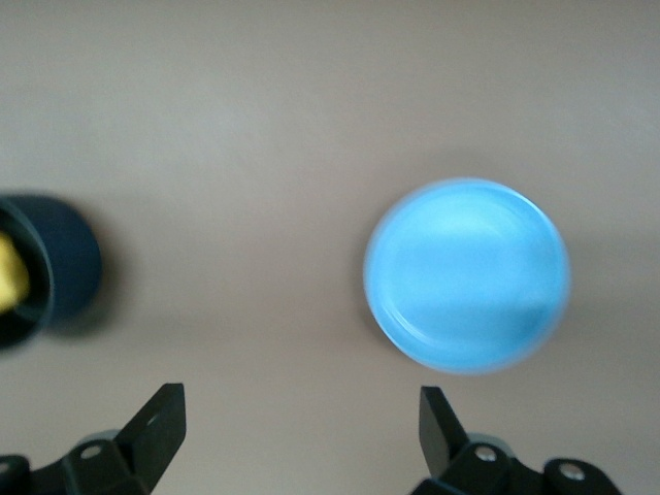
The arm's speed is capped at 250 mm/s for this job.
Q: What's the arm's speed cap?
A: 250 mm/s
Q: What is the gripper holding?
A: Nothing
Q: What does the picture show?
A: Two black gripper fingers are above a pale surface with a round, bright blue dish on the right and a dark blue cup-like container with something yellow inside on the left.
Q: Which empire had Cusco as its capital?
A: Cusco was the capital of the Inca Empire.
Q: In this image, is the spot at column 447, row 215 over 750 mm away from the camera?
A: Nope.
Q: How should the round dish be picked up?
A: Grip it gently by the rim
